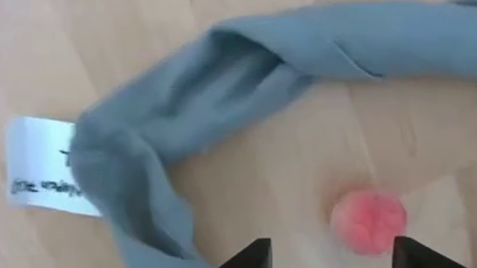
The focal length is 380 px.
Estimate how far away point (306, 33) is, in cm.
13.0
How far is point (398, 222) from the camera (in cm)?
16.2
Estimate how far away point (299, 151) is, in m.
0.164
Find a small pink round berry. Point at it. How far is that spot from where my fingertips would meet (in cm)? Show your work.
Where the fingertips would meet: at (330, 253), depth: about 10.9 cm
Small pink round berry: at (368, 220), depth: about 16.1 cm
Forward = object depth - fingertip depth = 16.1 - 10.9 = 5.2 cm
Right of the fingertips: about 2.1 cm
Down from the fingertips: about -0.5 cm
Distance = sqrt(forward^2 + right^2 + down^2) = sqrt(5.2^2 + 2.1^2 + (-0.5)^2) = 5.6 cm
